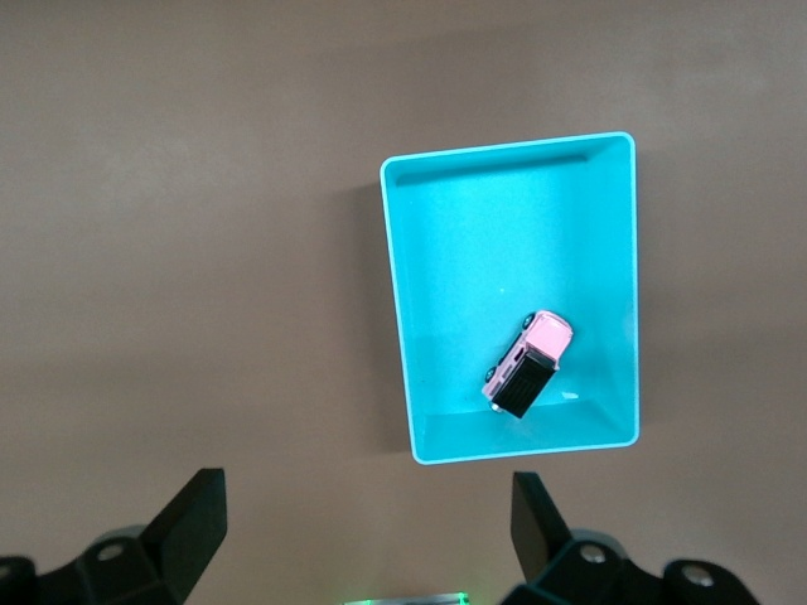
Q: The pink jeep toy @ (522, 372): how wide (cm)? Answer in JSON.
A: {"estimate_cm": 5.5}
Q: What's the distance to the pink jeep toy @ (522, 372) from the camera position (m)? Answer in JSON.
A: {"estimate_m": 0.539}
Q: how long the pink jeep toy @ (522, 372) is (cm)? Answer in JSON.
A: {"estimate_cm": 12.6}
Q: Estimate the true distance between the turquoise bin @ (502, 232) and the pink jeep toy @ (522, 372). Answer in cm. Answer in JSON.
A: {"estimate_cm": 16.1}
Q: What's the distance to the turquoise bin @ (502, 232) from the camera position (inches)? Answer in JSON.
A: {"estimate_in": 22.2}
